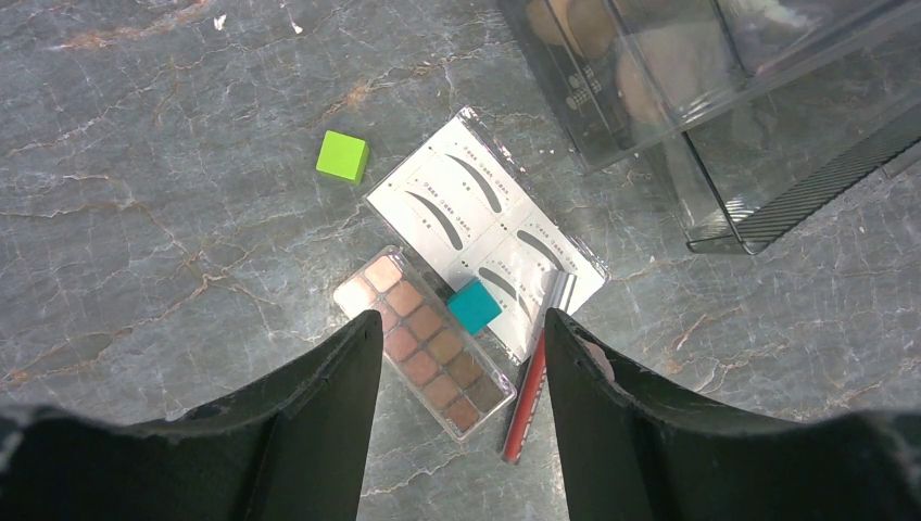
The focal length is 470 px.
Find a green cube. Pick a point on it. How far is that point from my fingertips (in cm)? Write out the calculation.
Where the fingertips would meet: pixel (461, 320), depth ~ 14.9 cm
Green cube: pixel (343, 151), depth ~ 28.1 cm
Forward = object depth - fingertip depth = 28.1 - 14.9 = 13.2 cm
Right of the fingertips ~ -7.2 cm
Down from the fingertips ~ -8.5 cm
Distance = sqrt(forward**2 + right**2 + down**2) = sqrt(13.2**2 + (-7.2)**2 + (-8.5)**2) = 17.3 cm
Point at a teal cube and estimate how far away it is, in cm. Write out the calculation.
Pixel: (475, 308)
Edges: (460, 289), (487, 324)
Size in pixels = sqrt((487 - 460)**2 + (324 - 289)**2) = 44 px
Physical size ~ 2.7 cm
Distance = focal length * physical size / size in pixels = 470 * 2.7 / 44 = 28.8 cm
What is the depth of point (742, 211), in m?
0.337
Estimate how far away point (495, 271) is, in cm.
31.5
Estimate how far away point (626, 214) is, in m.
0.327
